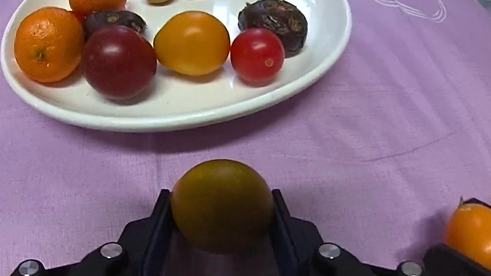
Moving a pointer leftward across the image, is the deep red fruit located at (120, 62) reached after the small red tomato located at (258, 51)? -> Yes.
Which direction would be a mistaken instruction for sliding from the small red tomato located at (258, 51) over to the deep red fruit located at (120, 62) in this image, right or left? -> Right.
